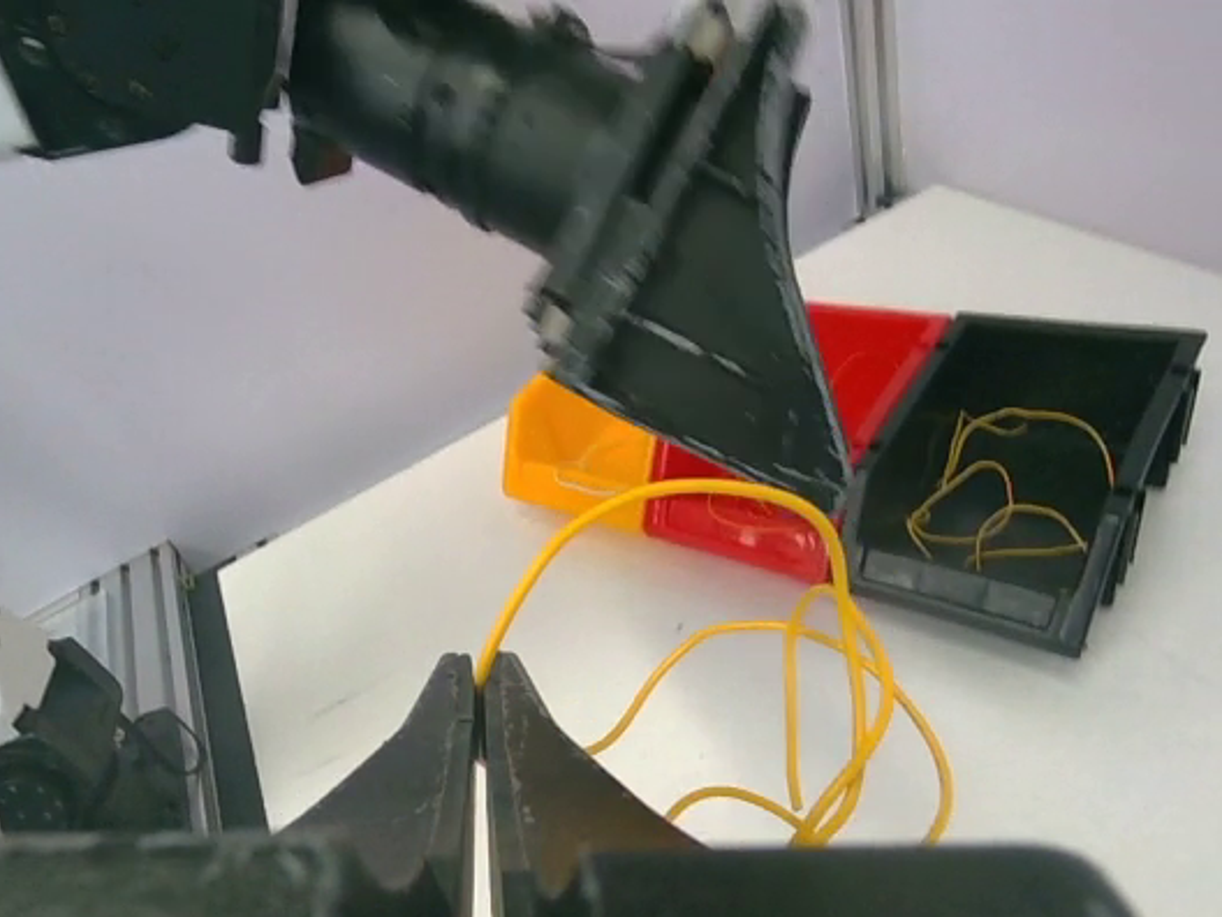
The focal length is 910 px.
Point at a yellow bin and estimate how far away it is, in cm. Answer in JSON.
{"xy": [570, 452], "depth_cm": 66.2}
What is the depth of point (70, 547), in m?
0.779
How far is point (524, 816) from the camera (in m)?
0.083
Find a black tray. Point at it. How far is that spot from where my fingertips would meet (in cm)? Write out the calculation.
Where the fingertips would meet: pixel (480, 675), depth ≈ 14.9 cm
Black tray: pixel (1125, 380), depth ≈ 46.9 cm
Forward = object depth − fingertip depth = 46.9 − 14.9 = 32.0 cm
Right of the fingertips ≈ 33.6 cm
Down from the fingertips ≈ -11.6 cm
Distance = √(forward² + right² + down²) = √(32.0² + 33.6² + (-11.6)²) = 47.8 cm
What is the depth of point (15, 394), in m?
0.689
